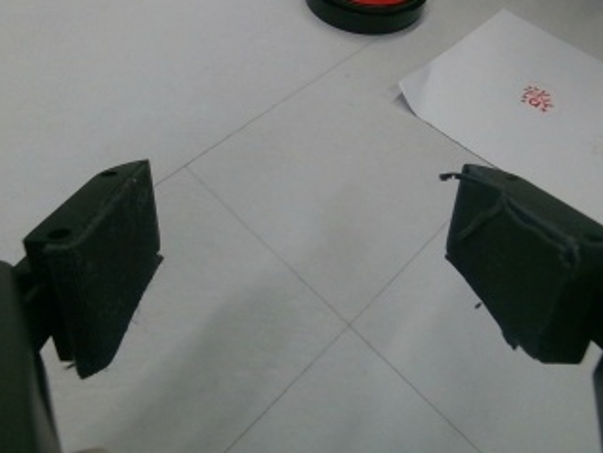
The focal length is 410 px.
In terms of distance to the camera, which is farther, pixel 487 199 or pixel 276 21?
pixel 276 21

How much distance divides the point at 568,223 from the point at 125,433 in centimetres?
12.5

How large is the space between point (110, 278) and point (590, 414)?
0.489 feet

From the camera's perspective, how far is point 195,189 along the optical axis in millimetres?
163

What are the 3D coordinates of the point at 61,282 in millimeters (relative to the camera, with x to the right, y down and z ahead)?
(-43, 10, 70)

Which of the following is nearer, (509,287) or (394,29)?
(509,287)

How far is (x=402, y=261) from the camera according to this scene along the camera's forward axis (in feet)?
0.511

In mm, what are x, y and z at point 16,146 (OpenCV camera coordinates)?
(-121, -34, 166)

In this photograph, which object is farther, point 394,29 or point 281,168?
point 394,29

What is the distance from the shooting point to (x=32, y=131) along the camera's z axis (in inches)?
6.72

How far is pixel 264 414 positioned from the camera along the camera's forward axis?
0.125 meters

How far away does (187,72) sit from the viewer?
19.7cm

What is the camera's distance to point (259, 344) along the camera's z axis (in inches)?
5.32

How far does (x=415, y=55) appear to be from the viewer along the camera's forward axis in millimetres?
217

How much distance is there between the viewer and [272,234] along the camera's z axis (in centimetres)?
15.6

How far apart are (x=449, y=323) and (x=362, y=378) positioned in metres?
0.037

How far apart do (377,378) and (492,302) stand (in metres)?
0.056

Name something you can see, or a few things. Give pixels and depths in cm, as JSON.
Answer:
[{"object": "paper sheet", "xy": [556, 114], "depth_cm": 20.3}]
